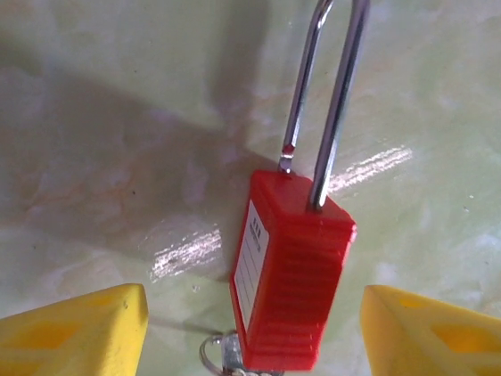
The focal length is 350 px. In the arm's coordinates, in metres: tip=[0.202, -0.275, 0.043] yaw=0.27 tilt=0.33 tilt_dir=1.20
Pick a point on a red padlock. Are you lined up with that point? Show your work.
Red padlock: at (290, 269)
Where the gripper would land: (253, 280)
Gap right in the picture ≈ 0.007 m
Gap up in the picture ≈ 0.008 m
Picture right, in the arm's axes = (cos(yaw), sin(yaw)) = (cos(0.27), sin(0.27)) = (0.964, 0.267)
Picture up, in the arm's axes = (-sin(yaw), cos(yaw)) = (-0.267, 0.964)
Move = gap right × picture right + gap up × picture up = 0.007 × (0.964, 0.267) + 0.008 × (-0.267, 0.964) = (0.005, 0.010) m
Target = tip + move = (0.202, -0.275) + (0.005, 0.010) = (0.207, -0.265) m
Distance to move = √(0.005² + 0.010²) = 0.011 m
Lined up (within 0.02 m)? 0.011 < 0.02, so yes
